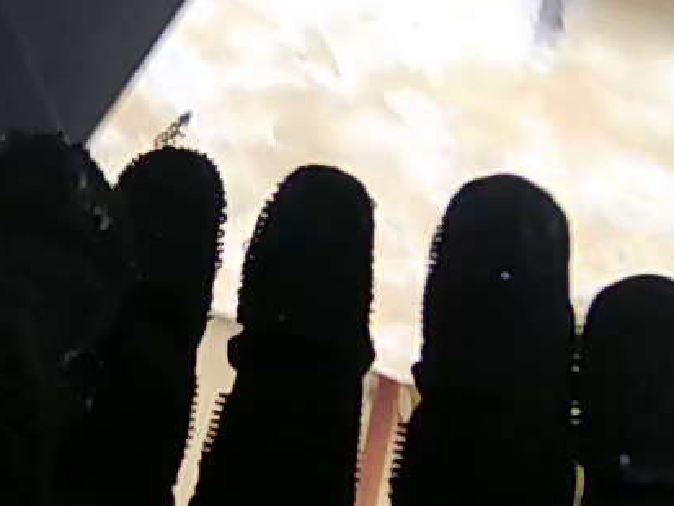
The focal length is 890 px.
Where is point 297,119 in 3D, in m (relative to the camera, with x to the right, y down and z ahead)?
(-0.013, -0.039, 0.263)

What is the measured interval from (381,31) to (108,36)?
7.9cm

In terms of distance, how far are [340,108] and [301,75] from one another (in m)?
0.014

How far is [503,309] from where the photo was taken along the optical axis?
0.394ft

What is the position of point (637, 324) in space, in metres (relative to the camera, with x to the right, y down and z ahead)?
(0.037, 0.009, 0.119)

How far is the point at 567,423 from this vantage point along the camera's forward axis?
122 mm

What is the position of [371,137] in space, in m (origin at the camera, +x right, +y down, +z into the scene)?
(0.008, -0.032, 0.256)

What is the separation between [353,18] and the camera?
0.219 meters

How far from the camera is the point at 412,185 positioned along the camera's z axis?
0.267 m

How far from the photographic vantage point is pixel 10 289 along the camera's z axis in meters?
0.073

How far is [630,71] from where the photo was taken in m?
0.201

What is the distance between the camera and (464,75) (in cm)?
22.2

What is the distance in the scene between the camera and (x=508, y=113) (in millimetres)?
226

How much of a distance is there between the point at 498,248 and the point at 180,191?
4.6 centimetres

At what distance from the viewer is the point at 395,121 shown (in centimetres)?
24.6
